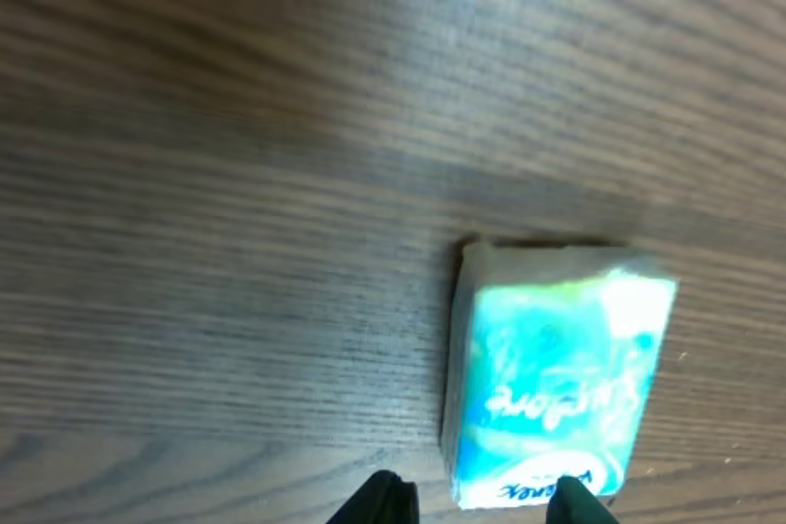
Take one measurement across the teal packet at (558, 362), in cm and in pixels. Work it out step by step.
Real span ≈ 6.9 cm
Endpoints: (547, 501), (568, 246)
Apparent span = sqrt((568 - 547)^2 + (501 - 246)^2) = 256 px
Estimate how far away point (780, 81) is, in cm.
14.3
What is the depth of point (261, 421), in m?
0.16
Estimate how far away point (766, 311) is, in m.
0.18
